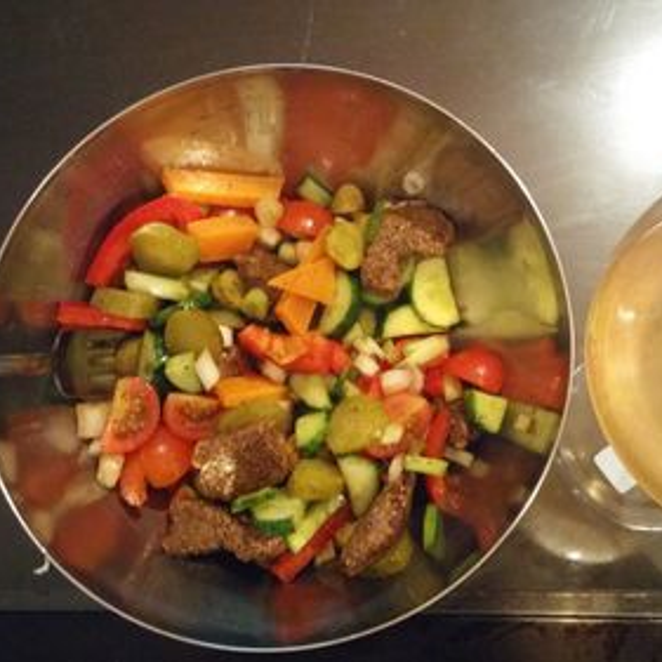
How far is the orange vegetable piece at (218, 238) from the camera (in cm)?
31.1
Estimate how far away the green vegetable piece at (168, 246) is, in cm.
29.8
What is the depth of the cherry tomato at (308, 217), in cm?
31.7
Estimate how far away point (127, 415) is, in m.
0.294
